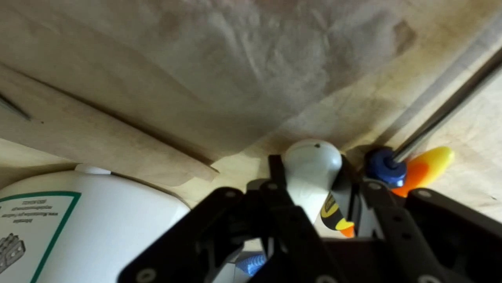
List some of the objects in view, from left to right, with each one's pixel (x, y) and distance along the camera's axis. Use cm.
- blue plastic object: [379, 165], 15.7 cm
- yellow orange handle tool: [424, 169], 15.9 cm

